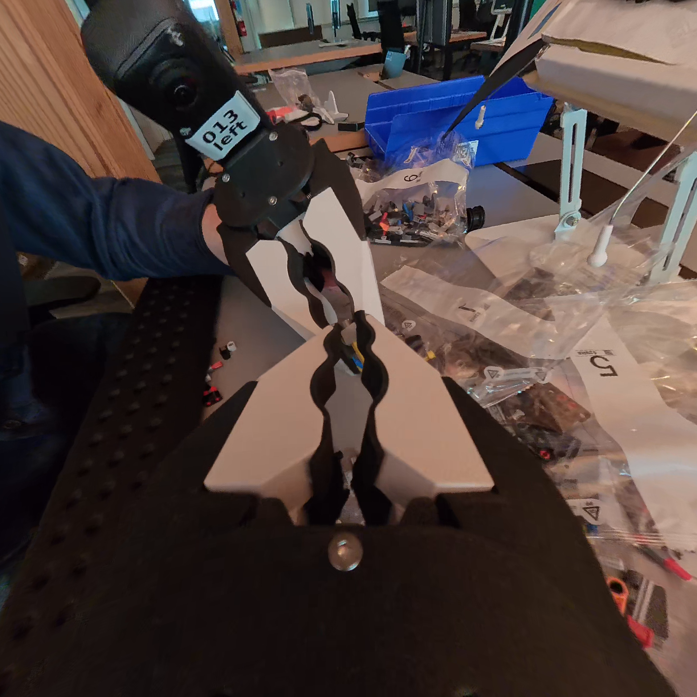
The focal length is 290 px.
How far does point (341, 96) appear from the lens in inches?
40.18

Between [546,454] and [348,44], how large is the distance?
2.236 m

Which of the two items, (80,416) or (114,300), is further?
(114,300)

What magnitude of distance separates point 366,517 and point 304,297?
0.148 metres

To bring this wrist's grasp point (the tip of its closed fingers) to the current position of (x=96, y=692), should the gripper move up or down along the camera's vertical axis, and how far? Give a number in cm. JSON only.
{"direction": "down", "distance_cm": 5.7}

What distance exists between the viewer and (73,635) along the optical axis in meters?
0.043

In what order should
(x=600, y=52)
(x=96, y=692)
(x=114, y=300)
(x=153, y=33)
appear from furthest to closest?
(x=114, y=300) → (x=600, y=52) → (x=153, y=33) → (x=96, y=692)

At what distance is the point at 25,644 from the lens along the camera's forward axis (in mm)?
154

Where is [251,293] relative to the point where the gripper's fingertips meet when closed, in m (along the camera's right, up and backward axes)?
(-0.124, 0.055, -0.220)

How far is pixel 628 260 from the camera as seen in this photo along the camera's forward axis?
1.081ft

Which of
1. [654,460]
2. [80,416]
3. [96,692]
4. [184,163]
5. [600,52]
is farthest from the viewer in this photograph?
[184,163]

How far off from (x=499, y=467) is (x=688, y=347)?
0.267m

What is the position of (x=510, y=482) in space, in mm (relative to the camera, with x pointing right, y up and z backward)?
(36, -30, -64)

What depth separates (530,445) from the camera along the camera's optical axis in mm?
200

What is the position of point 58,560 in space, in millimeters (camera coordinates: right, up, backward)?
(-176, -129, -178)

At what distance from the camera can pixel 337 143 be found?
0.689 metres

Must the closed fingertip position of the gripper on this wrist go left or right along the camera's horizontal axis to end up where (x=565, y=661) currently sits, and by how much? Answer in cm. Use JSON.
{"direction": "right", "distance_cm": 2.8}

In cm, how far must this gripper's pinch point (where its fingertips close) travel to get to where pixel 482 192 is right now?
47.5

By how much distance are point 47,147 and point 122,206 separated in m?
0.083

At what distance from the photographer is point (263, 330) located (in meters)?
0.325

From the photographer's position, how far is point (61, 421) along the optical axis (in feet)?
0.971

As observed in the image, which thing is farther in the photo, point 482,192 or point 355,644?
point 482,192

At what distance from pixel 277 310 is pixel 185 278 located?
25.2 centimetres

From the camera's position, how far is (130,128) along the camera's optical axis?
0.643m

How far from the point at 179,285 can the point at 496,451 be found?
1.271ft

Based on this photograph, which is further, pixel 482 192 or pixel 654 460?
pixel 482 192

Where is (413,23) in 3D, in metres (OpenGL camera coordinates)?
(0.904, 4.506, -4.058)
